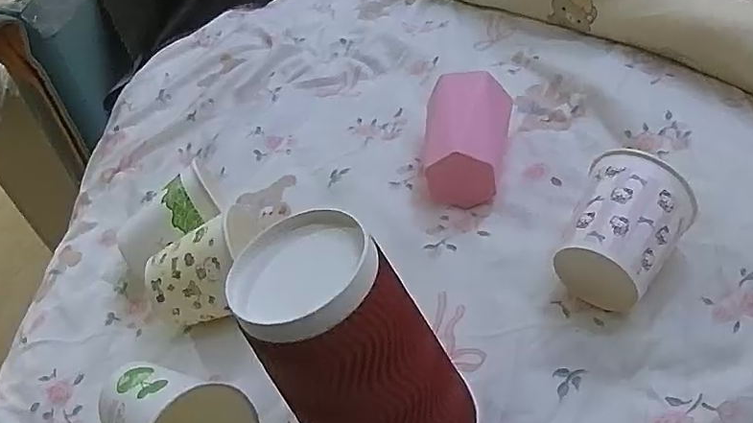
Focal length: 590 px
After a quarter turn clockwise of the image, which of the pink-print cup at (627,232) or the red ribbed cup at (368,362) lies closer to the left edge?

the red ribbed cup

In a depth visualization where nearer surfaces are drawn brighter, which would appear darker, the red ribbed cup at (368,362) or the pink faceted cup at (466,141)?

the pink faceted cup

Does moving the pink faceted cup at (466,141) leftward, as the camera sees it, eat into the gap between it and the pink-print cup at (627,232)?

no

Turned a quarter turn counterclockwise, would the pink faceted cup at (466,141) sit above the pink-print cup at (627,232) in the picture?

no

A shout from the camera bounces off each object. Which of the pink faceted cup at (466,141) or the red ribbed cup at (368,362) sends its echo back quicker?

the red ribbed cup

